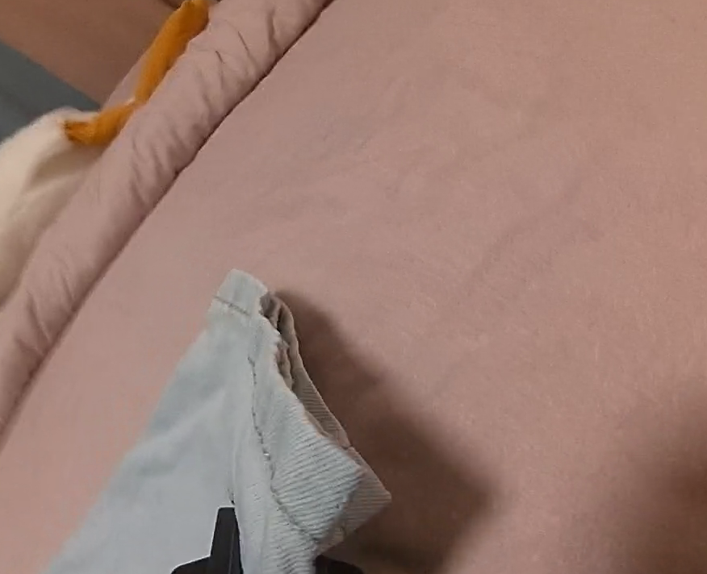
point (x=497, y=401) camera depth (centimeters): 11.6
nearer of point (x=9, y=389) and point (x=322, y=501): point (x=322, y=501)
Euclidean point (x=562, y=242)–point (x=41, y=289) (centimeters): 51.3
